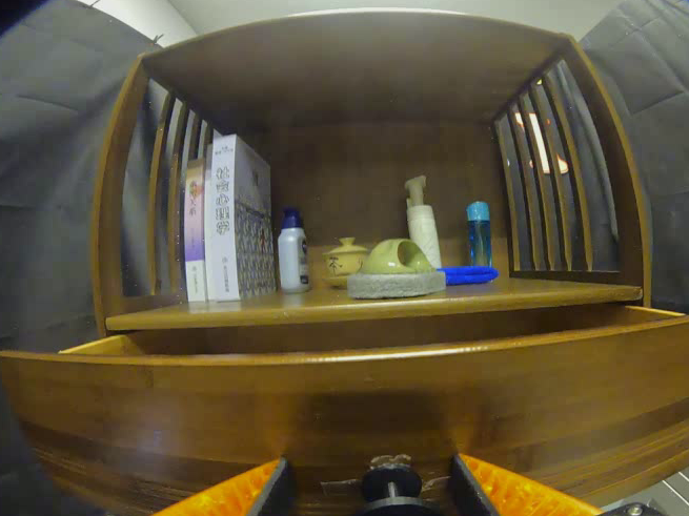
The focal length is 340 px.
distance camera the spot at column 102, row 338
257 mm
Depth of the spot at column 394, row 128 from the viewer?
620 mm
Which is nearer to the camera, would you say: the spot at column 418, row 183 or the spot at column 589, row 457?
the spot at column 589, row 457
